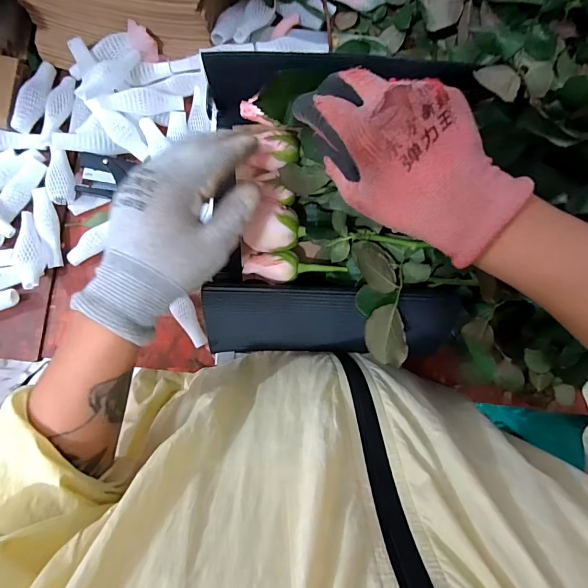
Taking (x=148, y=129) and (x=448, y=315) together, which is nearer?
(x=448, y=315)

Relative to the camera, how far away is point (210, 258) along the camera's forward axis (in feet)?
0.783

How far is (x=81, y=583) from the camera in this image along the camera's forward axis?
15.7 centimetres

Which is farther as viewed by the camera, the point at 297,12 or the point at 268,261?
the point at 297,12

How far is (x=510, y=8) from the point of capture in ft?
1.541

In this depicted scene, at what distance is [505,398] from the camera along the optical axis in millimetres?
502

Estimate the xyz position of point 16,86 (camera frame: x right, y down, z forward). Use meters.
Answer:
(-0.323, -0.243, 0.425)

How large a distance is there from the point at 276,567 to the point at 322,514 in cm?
2.9

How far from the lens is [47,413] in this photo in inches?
9.33

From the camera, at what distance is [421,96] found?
7.63 inches

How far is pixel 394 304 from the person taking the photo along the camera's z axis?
296 millimetres

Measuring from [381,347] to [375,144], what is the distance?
0.468 feet

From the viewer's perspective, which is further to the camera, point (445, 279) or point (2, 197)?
point (2, 197)

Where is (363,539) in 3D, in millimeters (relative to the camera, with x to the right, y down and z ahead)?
(31, 108, 176)

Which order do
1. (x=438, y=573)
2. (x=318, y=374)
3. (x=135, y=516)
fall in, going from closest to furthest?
(x=438, y=573) → (x=135, y=516) → (x=318, y=374)

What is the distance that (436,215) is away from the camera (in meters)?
0.212

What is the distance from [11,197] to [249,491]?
429 mm

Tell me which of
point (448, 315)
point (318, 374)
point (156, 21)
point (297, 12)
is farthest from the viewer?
point (297, 12)

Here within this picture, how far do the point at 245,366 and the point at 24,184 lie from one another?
33.8 cm

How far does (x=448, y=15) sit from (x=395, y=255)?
32.1 centimetres

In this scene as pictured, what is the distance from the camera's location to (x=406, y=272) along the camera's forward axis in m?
0.318

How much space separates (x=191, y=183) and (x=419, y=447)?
20.8 cm

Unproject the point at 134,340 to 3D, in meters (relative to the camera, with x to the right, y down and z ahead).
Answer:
(-0.096, 0.027, 0.231)
